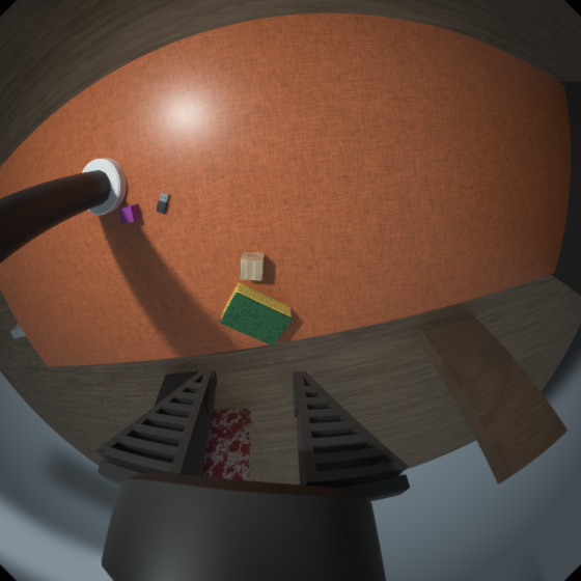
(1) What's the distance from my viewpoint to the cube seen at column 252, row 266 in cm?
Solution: 34.5 centimeters
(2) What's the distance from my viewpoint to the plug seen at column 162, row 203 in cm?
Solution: 31.2 centimeters
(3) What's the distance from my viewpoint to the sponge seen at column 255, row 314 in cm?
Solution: 37.9 centimeters
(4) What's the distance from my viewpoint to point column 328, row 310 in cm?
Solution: 42.9 centimeters
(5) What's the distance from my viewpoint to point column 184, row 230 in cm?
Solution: 34.3 centimeters
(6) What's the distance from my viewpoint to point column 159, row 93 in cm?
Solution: 23.6 centimeters
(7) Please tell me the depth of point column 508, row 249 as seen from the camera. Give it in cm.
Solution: 38.9 centimeters
